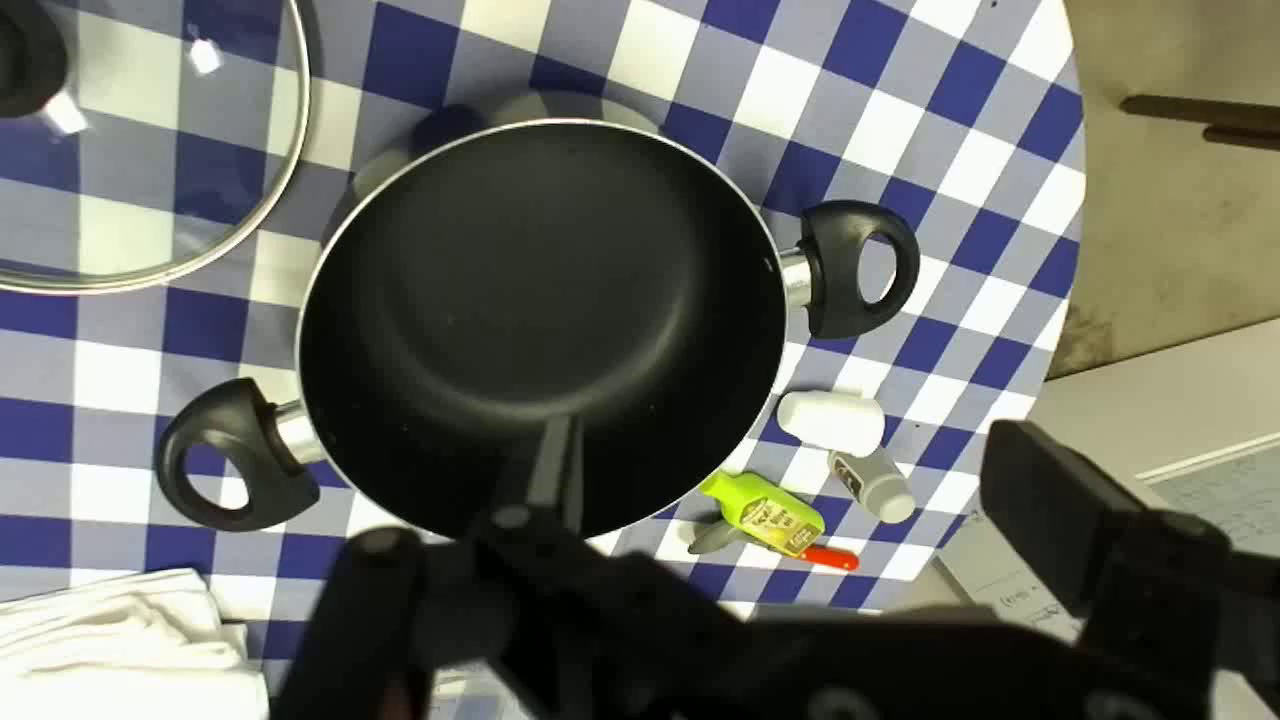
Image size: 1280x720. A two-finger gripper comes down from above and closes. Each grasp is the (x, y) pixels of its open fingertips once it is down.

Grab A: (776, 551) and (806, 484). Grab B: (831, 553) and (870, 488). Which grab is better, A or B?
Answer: A

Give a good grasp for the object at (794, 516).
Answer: [[769, 552], [805, 484]]

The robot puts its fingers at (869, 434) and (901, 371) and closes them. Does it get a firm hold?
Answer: No

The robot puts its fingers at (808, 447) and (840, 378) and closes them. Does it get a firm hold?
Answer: Yes

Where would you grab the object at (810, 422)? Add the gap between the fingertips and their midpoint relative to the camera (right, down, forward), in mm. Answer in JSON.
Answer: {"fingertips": [[794, 444], [872, 383]], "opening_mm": 75, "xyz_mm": [148, 41, 570]}

